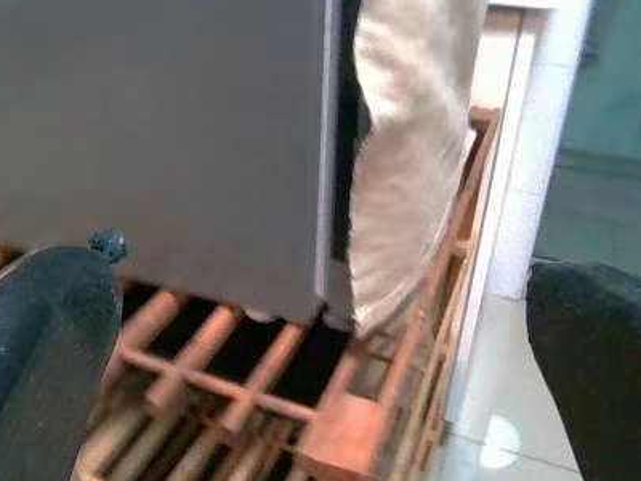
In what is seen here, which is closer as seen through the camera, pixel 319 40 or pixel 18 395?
pixel 18 395

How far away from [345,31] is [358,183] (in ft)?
0.250

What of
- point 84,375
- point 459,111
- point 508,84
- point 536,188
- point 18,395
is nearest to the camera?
point 18,395

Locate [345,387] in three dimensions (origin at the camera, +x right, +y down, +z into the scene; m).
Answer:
(0.014, 0.086, 0.390)

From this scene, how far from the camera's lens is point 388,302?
38.4cm

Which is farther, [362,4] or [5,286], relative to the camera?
[362,4]

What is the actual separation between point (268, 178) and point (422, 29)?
11.6 cm

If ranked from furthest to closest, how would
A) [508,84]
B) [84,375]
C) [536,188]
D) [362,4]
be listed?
[536,188] → [508,84] → [362,4] → [84,375]

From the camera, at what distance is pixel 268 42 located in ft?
1.063

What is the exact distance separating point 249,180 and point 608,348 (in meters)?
0.300

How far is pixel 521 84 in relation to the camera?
80.9cm

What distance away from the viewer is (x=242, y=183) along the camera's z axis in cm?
37.3

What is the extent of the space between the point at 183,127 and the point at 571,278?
30.5 cm

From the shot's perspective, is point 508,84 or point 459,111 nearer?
point 459,111

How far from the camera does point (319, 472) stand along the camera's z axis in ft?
1.134

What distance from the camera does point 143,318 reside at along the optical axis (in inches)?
16.70

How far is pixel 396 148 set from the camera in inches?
12.67

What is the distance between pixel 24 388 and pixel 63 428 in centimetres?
1.4

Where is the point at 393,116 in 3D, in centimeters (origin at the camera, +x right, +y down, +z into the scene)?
(3.4, -6.0, 31.4)

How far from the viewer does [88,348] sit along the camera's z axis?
0.272ft

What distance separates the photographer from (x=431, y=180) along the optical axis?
0.357m

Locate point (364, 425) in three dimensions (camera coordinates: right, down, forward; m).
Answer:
(0.023, 0.101, 0.361)

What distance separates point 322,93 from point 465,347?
732 mm
